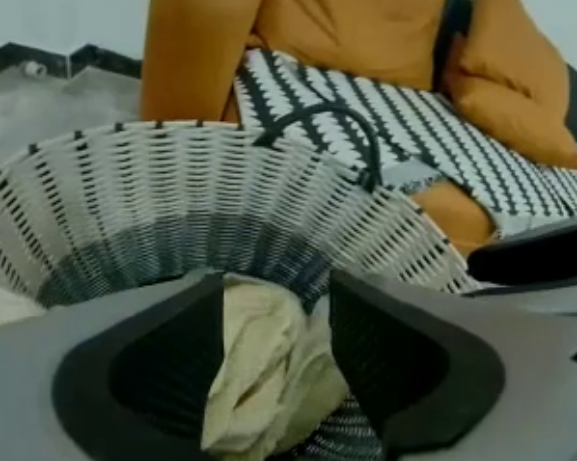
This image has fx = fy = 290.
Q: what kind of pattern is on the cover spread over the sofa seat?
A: black and white jagged stripes
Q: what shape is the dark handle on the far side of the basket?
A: it's a curved arch.
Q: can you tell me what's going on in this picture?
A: a gripper with two dark fingers is at a pale yellowish cloth in a white and dark woven basket, with an orange sofa behind it.
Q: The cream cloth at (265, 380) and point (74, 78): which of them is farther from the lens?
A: Measured from the camera, the farther of the cream cloth at (265, 380) and point (74, 78) is point (74, 78).
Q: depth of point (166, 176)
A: In this image, the depth of point (166, 176) is roughly 29.1 cm.
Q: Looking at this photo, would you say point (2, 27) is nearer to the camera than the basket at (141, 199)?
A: no
